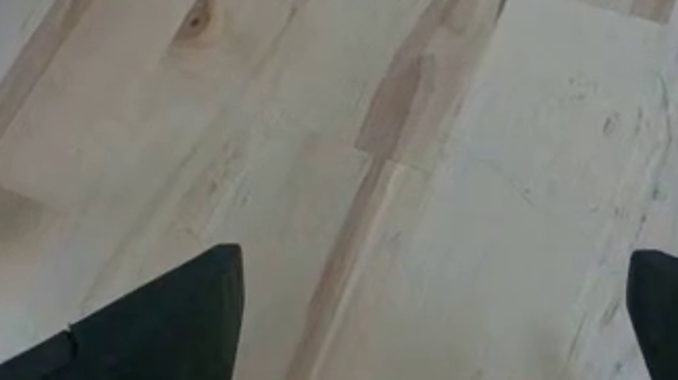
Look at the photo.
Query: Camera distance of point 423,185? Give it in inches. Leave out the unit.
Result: 6.7
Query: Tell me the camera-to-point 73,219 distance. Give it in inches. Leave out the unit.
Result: 7.2
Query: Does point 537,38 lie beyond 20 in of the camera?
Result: no
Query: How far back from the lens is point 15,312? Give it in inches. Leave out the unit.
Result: 7.0
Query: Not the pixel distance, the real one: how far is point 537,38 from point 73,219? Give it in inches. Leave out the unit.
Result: 5.3
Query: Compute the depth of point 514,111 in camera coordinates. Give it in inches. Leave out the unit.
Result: 6.8
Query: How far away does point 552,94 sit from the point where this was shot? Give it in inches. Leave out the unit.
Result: 6.8
